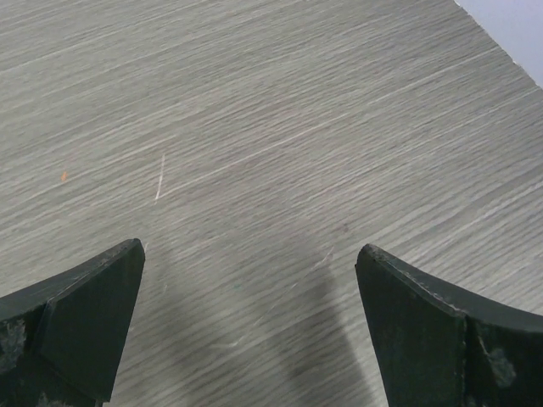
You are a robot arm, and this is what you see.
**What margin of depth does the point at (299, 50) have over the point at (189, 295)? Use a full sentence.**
In this image, the point at (299, 50) is behind the point at (189, 295) by roughly 6.9 centimetres.

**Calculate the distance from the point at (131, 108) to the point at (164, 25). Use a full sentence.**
The distance separating the point at (131, 108) and the point at (164, 25) is roughly 7.3 centimetres.

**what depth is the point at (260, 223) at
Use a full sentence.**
The picture puts the point at (260, 223) at a depth of 19.5 centimetres.

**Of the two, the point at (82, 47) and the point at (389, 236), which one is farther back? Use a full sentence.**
Seen from the camera, of the point at (82, 47) and the point at (389, 236) the further one is the point at (82, 47).

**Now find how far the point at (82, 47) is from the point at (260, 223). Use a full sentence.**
Going straight from the point at (260, 223) to the point at (82, 47) covers 17.3 centimetres.

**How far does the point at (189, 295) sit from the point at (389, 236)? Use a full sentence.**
The point at (389, 236) and the point at (189, 295) are 10.8 centimetres apart.

